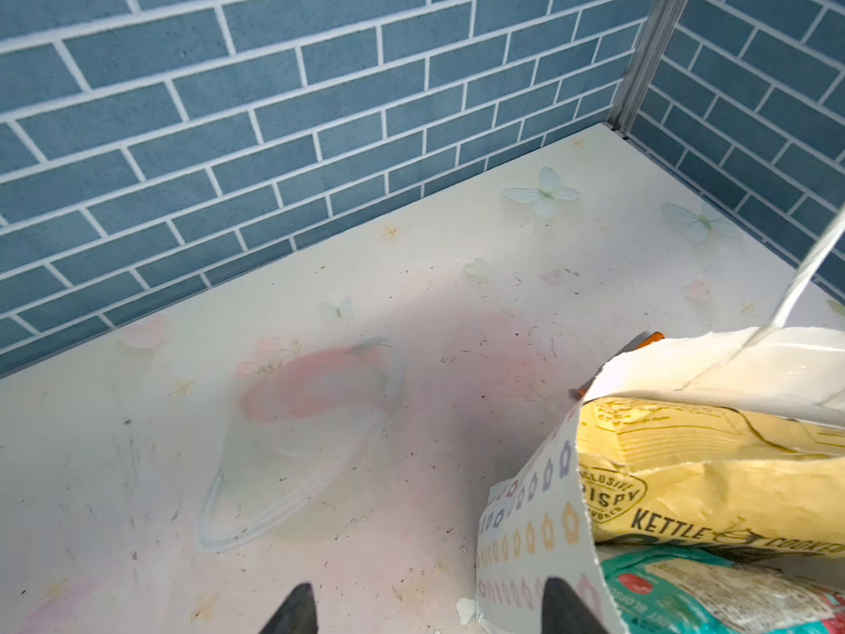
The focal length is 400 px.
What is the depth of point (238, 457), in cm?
41.8
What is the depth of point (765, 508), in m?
0.181
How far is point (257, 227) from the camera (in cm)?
52.4
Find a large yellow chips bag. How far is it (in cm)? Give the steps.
Position in the image: (751, 486)
Endpoints: (783, 553), (799, 421)
Size in pixels = √((799 - 783)² + (553 - 421)²) = 133 px
Physical size ≈ 6.4 cm
Depth = focal length × physical size / size in pixels = 400 × 6.4 / 133 = 19.2 cm
